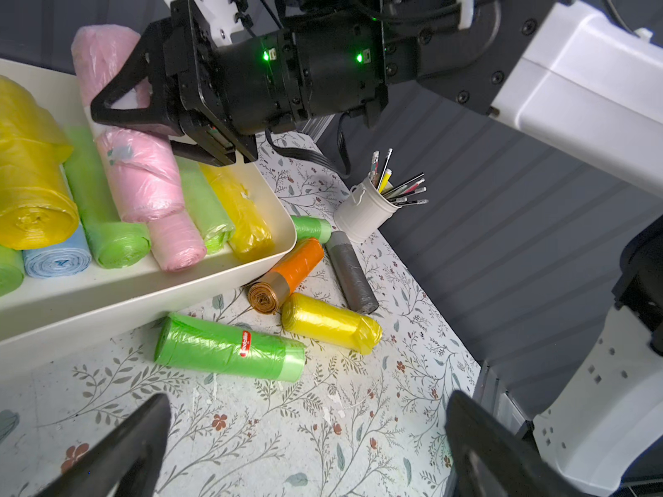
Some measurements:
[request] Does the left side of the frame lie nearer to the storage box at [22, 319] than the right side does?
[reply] Yes.
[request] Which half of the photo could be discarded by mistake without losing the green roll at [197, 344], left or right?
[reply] Right.
